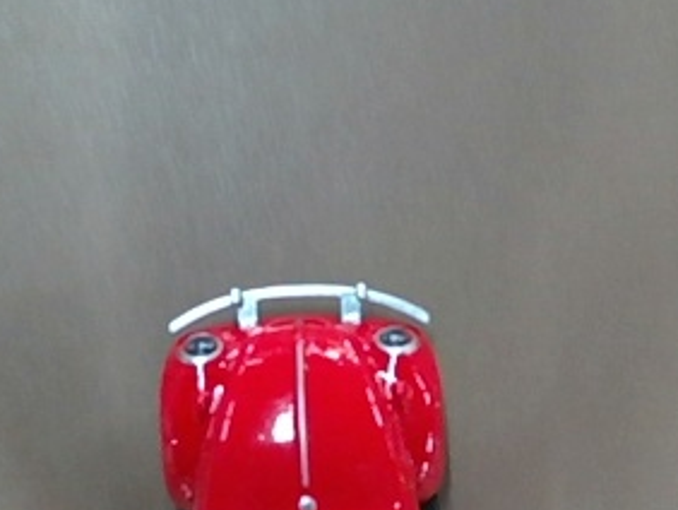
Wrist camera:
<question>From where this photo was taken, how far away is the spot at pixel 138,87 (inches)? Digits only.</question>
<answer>6.5</answer>
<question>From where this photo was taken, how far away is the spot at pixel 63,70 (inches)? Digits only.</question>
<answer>6.5</answer>
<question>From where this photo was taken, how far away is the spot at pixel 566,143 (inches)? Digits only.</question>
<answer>6.6</answer>
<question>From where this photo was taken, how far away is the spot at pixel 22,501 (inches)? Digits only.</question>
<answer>6.2</answer>
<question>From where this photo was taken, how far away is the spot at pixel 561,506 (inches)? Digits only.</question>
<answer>6.4</answer>
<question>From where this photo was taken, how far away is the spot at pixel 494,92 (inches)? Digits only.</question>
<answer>6.6</answer>
